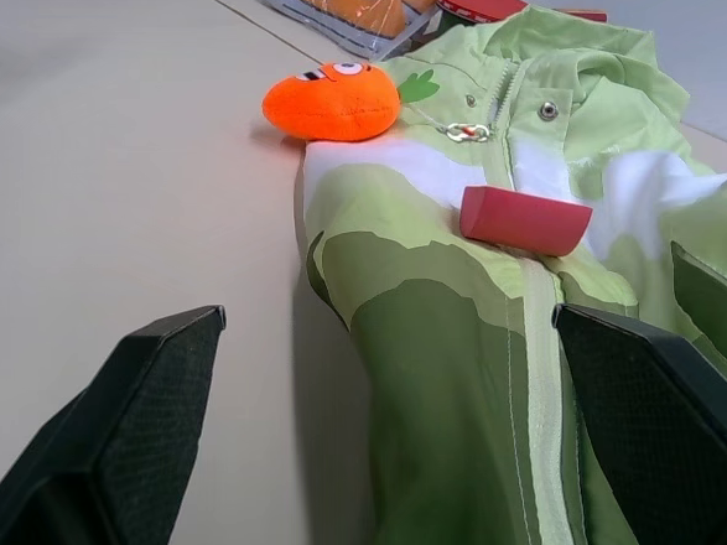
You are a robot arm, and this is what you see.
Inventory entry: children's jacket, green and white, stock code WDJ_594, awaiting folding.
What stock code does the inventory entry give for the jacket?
WDJ_594
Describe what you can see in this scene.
A green and white jacket with a wavy layered pattern lies on a pale surface between two dark gripper fingers. An orange plush toy with a face and a green leafy top rests near its upper left, and a red block sits on its front. More items, including something orange in clear packaging, are partly visible at the top edge.
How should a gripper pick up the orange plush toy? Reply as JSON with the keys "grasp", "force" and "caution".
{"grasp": "close the fingers around the middle of the orange body", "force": "gentle", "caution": "lift slowly, as the cord and clip by its leafy top could catch on the jacket"}
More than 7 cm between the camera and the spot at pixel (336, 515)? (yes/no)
yes
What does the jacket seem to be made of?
It seems to be made of a thin, smooth woven fabric, probably synthetic.
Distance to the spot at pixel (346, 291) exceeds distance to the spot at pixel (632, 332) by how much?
9.1 cm
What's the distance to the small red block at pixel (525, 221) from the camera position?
20.2 cm
